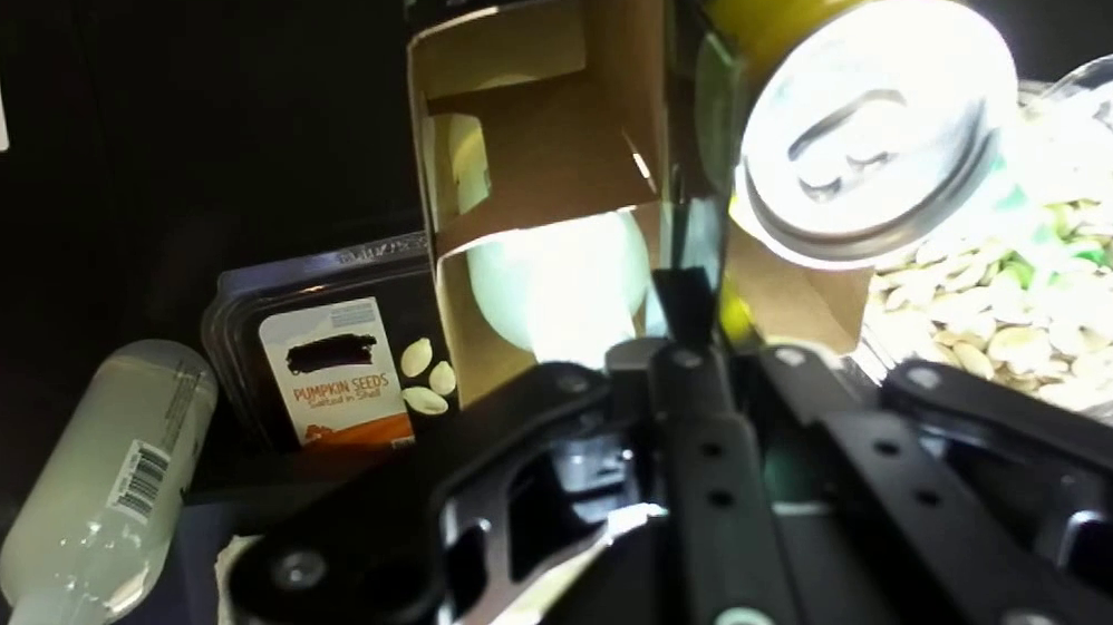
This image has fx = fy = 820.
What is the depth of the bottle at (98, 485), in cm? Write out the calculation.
Real size ≈ 5.0 cm
Endpoints: (49, 458), (176, 527)
Apparent size = √((176 - 49)² + (527 - 458)²) = 145 px
Distance = focal length × real size / apparent size = 820 × 5.0 / 145 = 28.3 cm
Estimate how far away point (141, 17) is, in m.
0.282
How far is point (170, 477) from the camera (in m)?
0.292
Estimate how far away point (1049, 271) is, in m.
0.322
